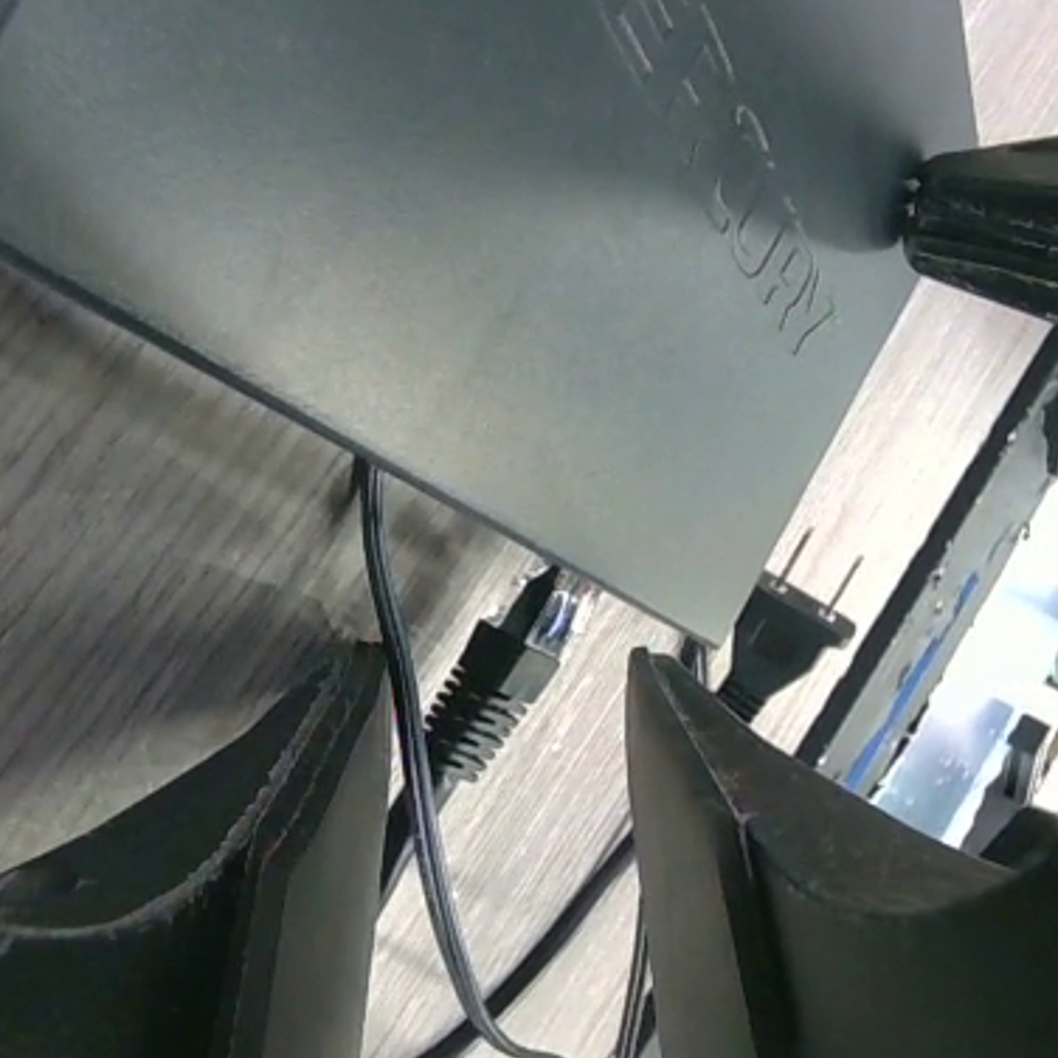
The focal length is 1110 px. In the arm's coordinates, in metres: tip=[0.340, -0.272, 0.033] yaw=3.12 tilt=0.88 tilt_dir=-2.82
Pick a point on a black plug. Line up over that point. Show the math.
Black plug: at (786, 628)
Going straight down, the gripper lands at: (408, 608)
Offset right in the image ≈ 0.100 m
Offset up in the image ≈ -0.061 m
Image right, in the arm's axes = (cos(yaw), sin(yaw)) = (cos(3.12), sin(3.12)) = (-1.000, 0.022)
Image up, in the arm's axes = (-sin(yaw), cos(yaw)) = (-0.022, -1.000)
Move = offset right × image right + offset up × image up = 0.100 × (-1.000, 0.022) + (-0.061) × (-0.022, -1.000) = (-0.099, 0.063) m
New position = tip + move = (0.340, -0.272) + (-0.099, 0.063) = (0.241, -0.209) m
Distance to move = √((-0.099)² + 0.063²) = 0.117 m
Lined up already (within 0.02 m)? 0.117 ≥ 0.02, so no
